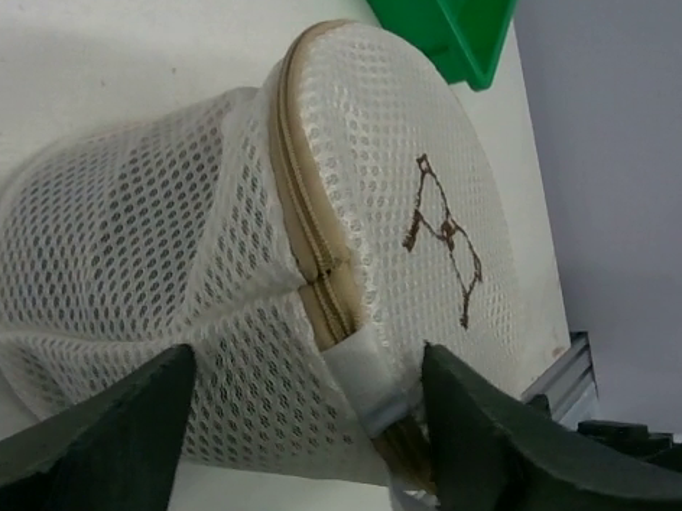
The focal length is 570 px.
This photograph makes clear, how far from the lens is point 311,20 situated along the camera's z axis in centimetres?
39.9

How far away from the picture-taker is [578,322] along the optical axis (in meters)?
0.784

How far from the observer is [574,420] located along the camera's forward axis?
0.701 metres

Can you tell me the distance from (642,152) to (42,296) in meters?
0.724

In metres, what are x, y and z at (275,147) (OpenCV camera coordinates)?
(-0.015, -0.024, 0.127)

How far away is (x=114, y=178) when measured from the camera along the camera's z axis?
17.5 cm

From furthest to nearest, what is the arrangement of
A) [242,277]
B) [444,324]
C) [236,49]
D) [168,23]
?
[236,49] > [168,23] > [444,324] > [242,277]

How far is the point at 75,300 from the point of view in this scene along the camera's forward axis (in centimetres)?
17.1

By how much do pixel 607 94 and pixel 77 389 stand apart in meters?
0.735

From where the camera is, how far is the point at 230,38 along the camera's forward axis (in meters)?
0.337

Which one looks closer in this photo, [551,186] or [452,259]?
[452,259]

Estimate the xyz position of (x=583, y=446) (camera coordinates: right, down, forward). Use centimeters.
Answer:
(3.5, 2.8, 8.2)

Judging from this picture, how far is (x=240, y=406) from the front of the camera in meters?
0.140

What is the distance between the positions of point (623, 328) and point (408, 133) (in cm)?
69.1

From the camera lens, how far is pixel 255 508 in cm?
30.6

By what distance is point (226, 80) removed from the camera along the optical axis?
33.0cm

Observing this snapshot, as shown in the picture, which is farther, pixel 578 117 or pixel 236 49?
pixel 578 117

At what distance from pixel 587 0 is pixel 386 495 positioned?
2.158 feet

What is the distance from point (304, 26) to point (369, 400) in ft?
1.077

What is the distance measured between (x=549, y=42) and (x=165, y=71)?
618 millimetres

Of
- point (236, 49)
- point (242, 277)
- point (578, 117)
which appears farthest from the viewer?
point (578, 117)

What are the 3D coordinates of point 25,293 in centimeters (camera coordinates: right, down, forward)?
(-10.6, 1.3, 18.8)

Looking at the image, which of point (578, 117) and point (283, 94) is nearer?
point (283, 94)
